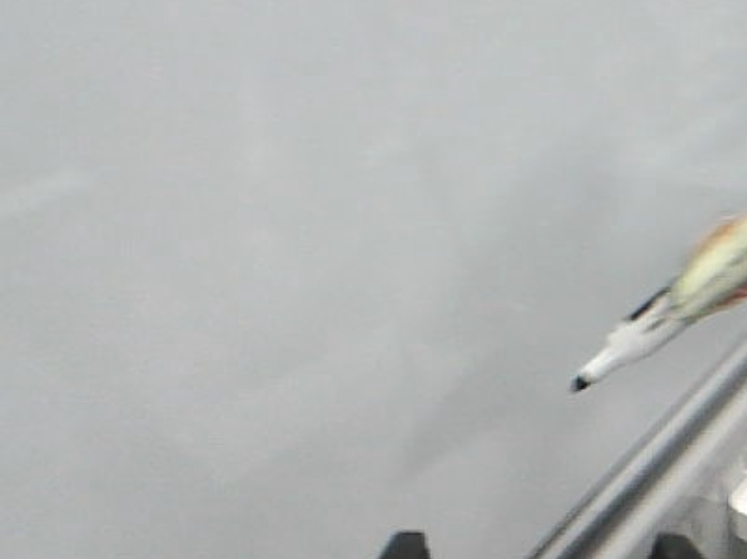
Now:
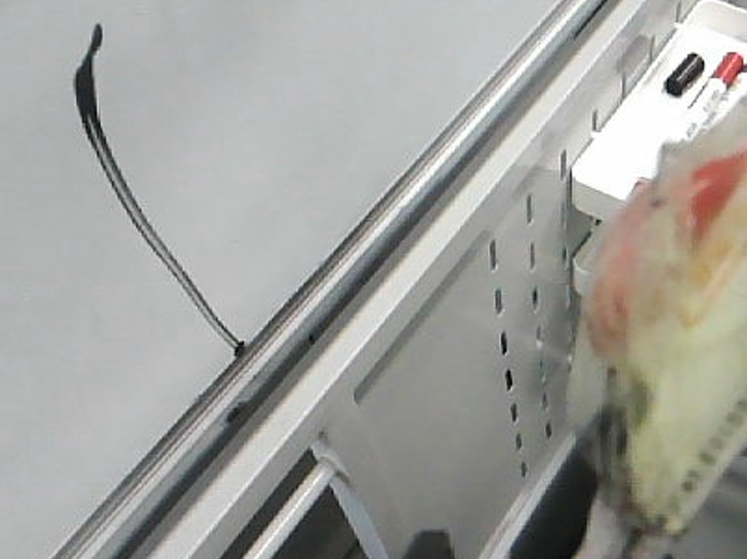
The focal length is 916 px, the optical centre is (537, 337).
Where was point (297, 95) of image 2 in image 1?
[533, 421]
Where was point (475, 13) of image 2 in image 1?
[653, 371]
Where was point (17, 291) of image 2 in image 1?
[361, 536]
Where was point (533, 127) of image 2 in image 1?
[697, 459]
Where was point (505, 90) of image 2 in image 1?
[675, 427]
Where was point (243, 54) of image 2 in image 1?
[504, 392]
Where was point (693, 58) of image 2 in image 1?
out of view
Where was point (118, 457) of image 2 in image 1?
out of view
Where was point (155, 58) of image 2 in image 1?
[457, 392]
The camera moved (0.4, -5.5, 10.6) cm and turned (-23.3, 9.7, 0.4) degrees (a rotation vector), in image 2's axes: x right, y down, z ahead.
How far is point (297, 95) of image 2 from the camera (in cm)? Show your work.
In image 1: (533, 421)
Lens distortion: small
With the camera's turn undone = (533, 421) rotated by (23.3, -9.7, -0.4) degrees = (369, 36)
Disparity in x = 369 − 297 = 72 px
Pixels from centre = 369 − 537 = -168 px
Depth = (focal length × move right − pixels from centre × move ahead) / disparity = (916 × 0.4 − (-168) × 10.6) / 72 = (366.4 − (-1780.8)) / 72 = 2147.2 / 72 = 29.8 cm
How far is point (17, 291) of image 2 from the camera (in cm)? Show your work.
In image 1: (361, 536)
Lens distortion: small
With the camera's turn undone = (361, 536) rotated by (23.3, -9.7, -0.4) degrees = (193, 160)
Disparity in x = 193 − 17 = 176 px
Pixels from centre = 193 − 537 = -344 px
Depth = (focal length × move right − pixels from centre × move ahead) / disparity = (916 × 0.4 − (-344) × 10.6) / 176 = (366.4 − (-3646.4)) / 176 = 4012.8 / 176 = 22.8 cm
